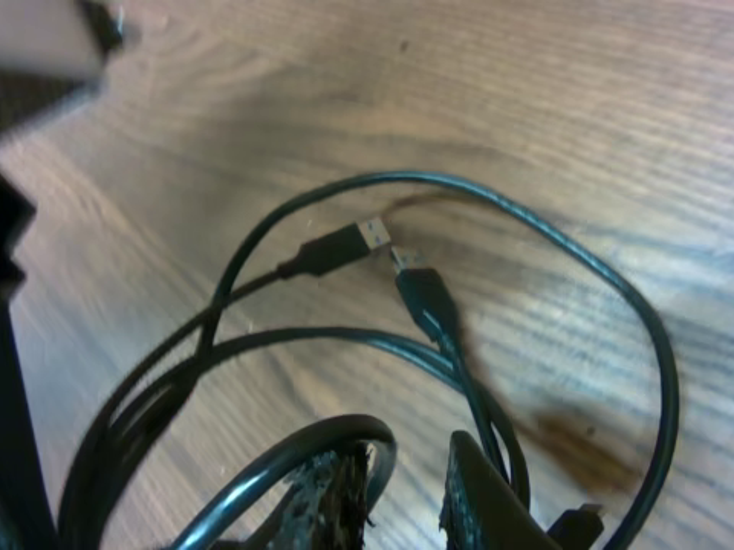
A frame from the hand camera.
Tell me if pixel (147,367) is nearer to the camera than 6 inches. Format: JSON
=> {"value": false}
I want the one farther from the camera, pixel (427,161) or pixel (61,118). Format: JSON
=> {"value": "pixel (61,118)"}
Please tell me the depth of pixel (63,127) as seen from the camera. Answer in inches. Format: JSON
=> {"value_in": 15.5}
